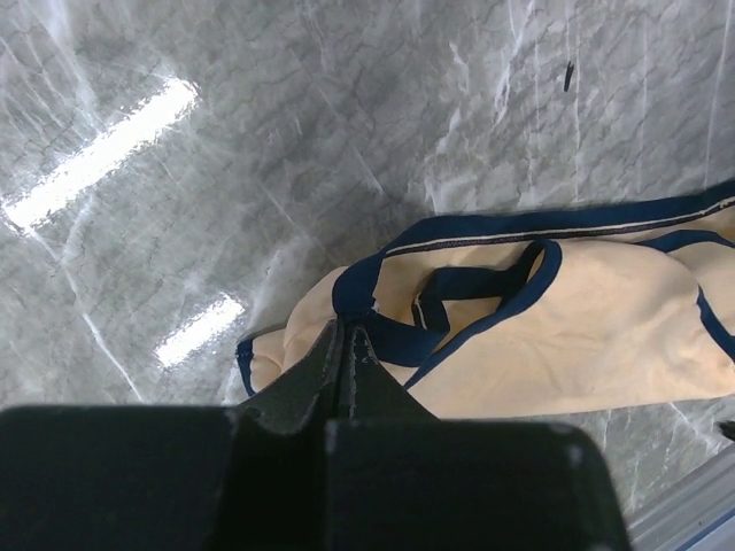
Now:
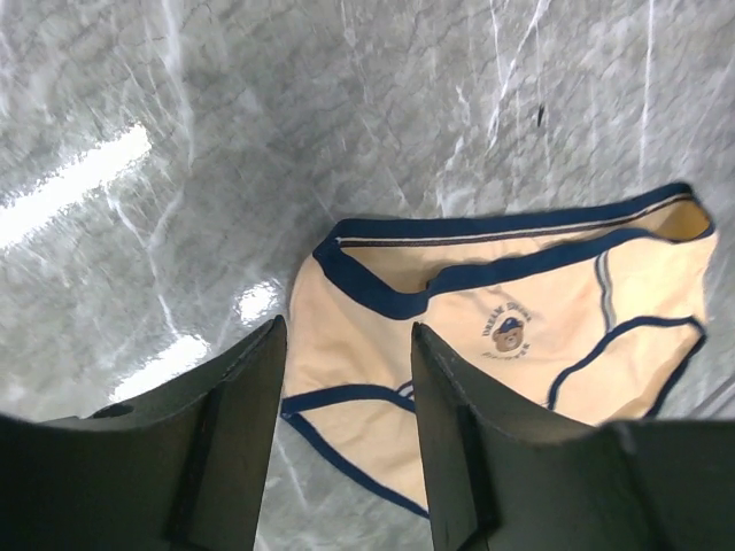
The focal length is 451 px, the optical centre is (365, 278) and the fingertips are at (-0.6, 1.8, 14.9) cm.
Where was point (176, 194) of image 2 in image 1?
[88, 197]
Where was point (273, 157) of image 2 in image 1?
[207, 147]
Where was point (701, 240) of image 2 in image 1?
out of view
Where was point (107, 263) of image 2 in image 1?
[15, 280]
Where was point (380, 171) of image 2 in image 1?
[349, 158]
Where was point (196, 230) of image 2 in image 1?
[119, 238]
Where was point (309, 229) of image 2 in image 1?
[261, 232]
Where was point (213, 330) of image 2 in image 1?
[153, 351]
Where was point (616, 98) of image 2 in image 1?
[679, 46]
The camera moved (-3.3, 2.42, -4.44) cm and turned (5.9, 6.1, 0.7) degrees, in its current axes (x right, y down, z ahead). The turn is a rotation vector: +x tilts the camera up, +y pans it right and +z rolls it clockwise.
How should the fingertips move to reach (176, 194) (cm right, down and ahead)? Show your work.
In image 1: (88, 197)
Lens distortion: small
Corrected for the turn = (88, 197) rotated by (-5.9, -6.1, -0.7) degrees = (21, 244)
Shift in x = 21 − 176 = -155 px
Pixels from centre = 21 − 365 = -344 px
Depth = (focal length × move right − pixels from centre × move ahead) ÷ shift = (451 × (-3.3) − (-344) × (-4.44)) ÷ (-155) = (-1488.3 − 1527.36) ÷ (-155) = -3015.66 ÷ (-155) = 19.5 cm
Right of the camera = (x − centre x) × depth ÷ focal length = (176 − 365) × 19.5 ÷ 451 = -8.2 cm
Down from the camera = (y − centre y) × depth ÷ focal length = (194 − 278) × 19.5 ÷ 451 = -3.6 cm
Offset = (right, down, depth) − fingertips = (-8.2, -3.6, 19.5) − (-0.6, 1.8, 14.9) = (-7.6, -5.4, 4.6) cm
If I closed now, would that point be between the fingertips? no
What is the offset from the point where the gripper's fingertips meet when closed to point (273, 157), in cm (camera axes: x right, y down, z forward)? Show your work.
In image 1: (207, 147)
Lens distortion: small
Corrected for the turn = (207, 147) rotated by (-5.9, -6.1, -0.7) degrees = (154, 194)
Shift in x = 154 − 273 = -119 px
Pixels from centre = 154 − 365 = -211 px
Depth = (focal length × move right − pixels from centre × move ahead) ÷ shift = (451 × (-3.3) − (-211) × (-4.44)) ÷ (-119) = (-1488.3 − 936.84) ÷ (-119) = -2425.14 ÷ (-119) = 20.4 cm
Right of the camera = (x − centre x) × depth ÷ focal length = (273 − 365) × 20.4 ÷ 451 = -4.2 cm
Down from the camera = (y − centre y) × depth ÷ focal length = (157 − 278) × 20.4 ÷ 451 = -5.5 cm
Offset = (right, down, depth) − fingertips = (-4.2, -5.5, 20.4) − (-0.6, 1.8, 14.9) = (-3.6, -7.3, 5.5) cm
If I closed now, would that point be between the fingertips? no
